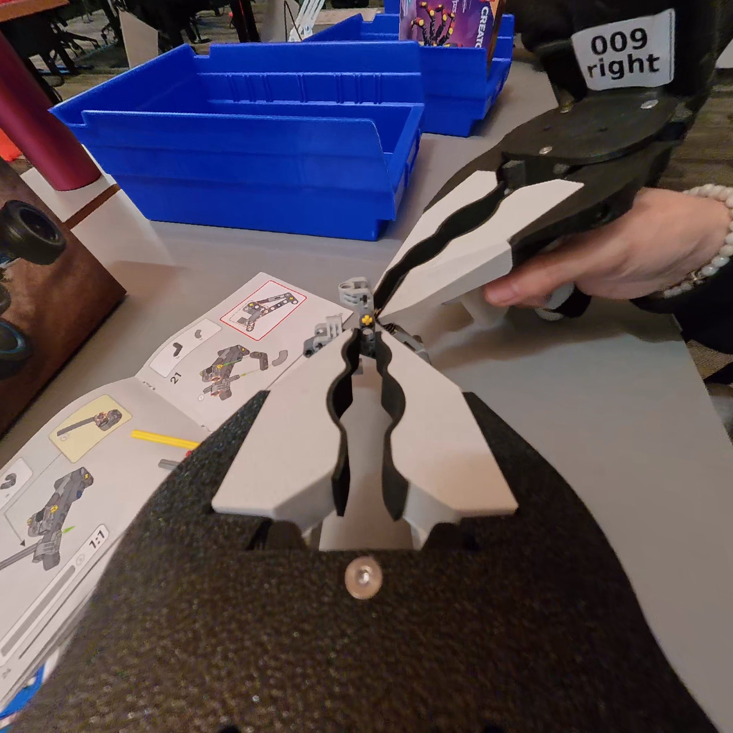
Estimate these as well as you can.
the small grey lego assembly at <354, 291> z distance from camera = 14.3 cm
real distance the open instruction booklet at <238, 357> to the small grey lego assembly at <354, 291> = 12.6 cm
depth order the surface at <102, 161> vs the surface at <64, 255> - farther = the surface at <102, 161>
